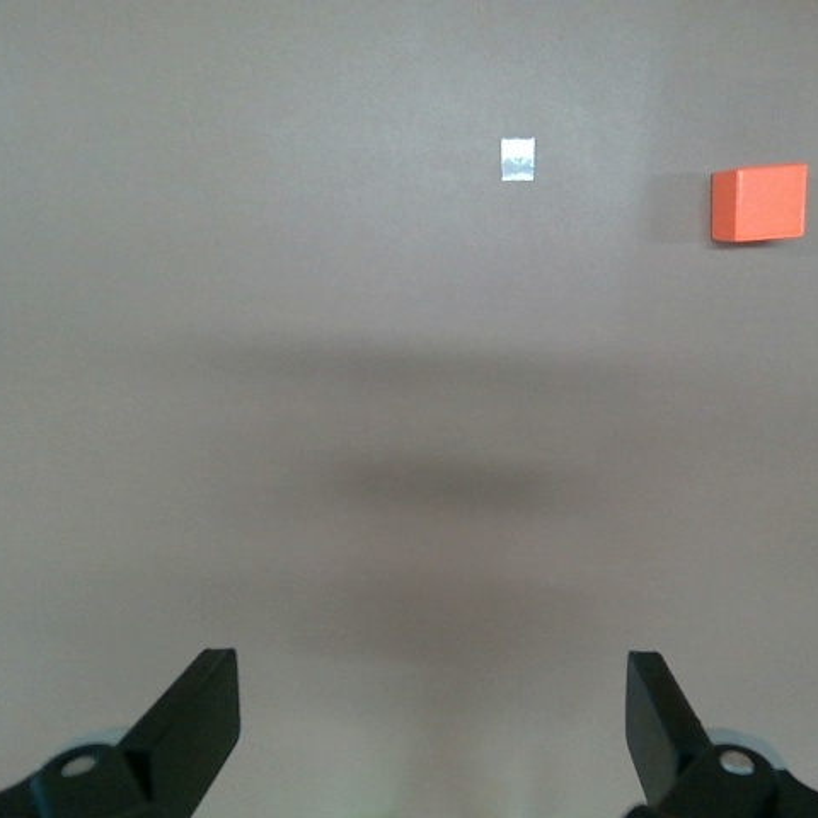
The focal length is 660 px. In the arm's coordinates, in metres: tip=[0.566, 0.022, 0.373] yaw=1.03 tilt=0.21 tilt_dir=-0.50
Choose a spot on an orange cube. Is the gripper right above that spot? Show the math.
Orange cube: at (760, 203)
Spot straight below the gripper: (458, 358)
Gap right in the image ≈ 0.211 m
Gap up in the image ≈ 0.113 m
Image right, in the arm's axes = (cos(yaw), sin(yaw)) = (cos(1.03), sin(1.03)) = (0.515, 0.857)
Image up, in the arm's axes = (-sin(yaw), cos(yaw)) = (-0.857, 0.515)
Move = gap right * image right + gap up * image up = 0.211 * (0.515, 0.857) + 0.113 * (-0.857, 0.515) = (0.012, 0.239) m
New position = tip + move = (0.566, 0.022) + (0.012, 0.239) = (0.578, 0.261) m
Length of the move = sqrt(0.012^2 + 0.239^2) = 0.239 m
Lined up (within 0.02 m)? 0.239 >= 0.02, so no
